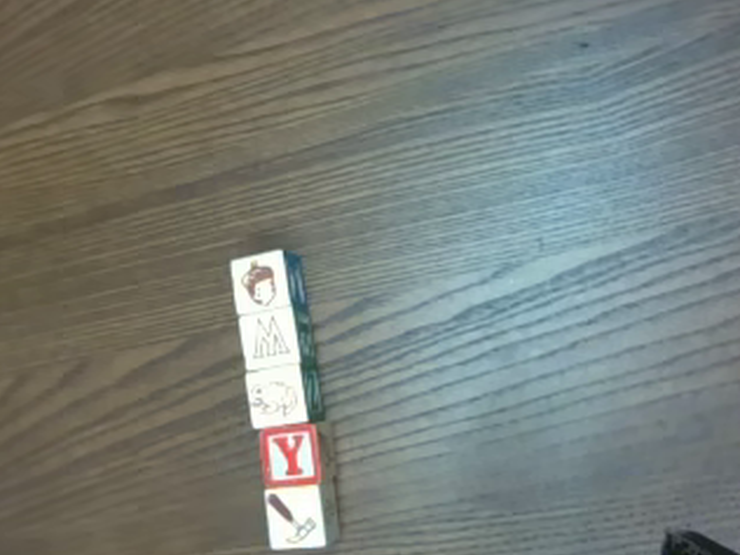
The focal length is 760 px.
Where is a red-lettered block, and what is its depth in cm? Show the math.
Location: (291, 441)
Opposite edges: (263, 459), (324, 452)
Size in pixels = √((324 - 263)² + (459 - 452)²) = 61 px
Real size ≈ 3.2 cm
Distance = focal length · real size / size in pixels = 760 · 3.2 / 61 = 39.9 cm
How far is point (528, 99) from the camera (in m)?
0.39
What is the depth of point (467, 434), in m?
0.39
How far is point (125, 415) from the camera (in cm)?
45.2
